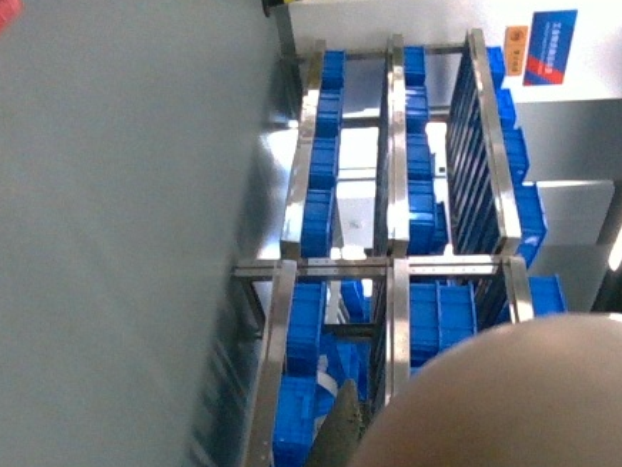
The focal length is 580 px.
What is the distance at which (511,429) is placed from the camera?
75mm

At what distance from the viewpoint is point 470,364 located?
3.40 inches

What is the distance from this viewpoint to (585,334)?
0.085m

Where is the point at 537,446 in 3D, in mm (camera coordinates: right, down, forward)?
(30, 28, 72)

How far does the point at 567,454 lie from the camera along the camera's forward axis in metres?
0.070

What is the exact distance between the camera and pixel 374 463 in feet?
0.273

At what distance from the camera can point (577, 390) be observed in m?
0.077

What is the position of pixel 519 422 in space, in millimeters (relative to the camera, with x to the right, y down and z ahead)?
(28, 26, 75)

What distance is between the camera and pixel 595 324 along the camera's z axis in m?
0.088

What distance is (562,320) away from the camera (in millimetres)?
90

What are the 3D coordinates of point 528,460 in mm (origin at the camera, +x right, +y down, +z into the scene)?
(28, 29, 71)

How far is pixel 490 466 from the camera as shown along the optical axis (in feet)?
0.238
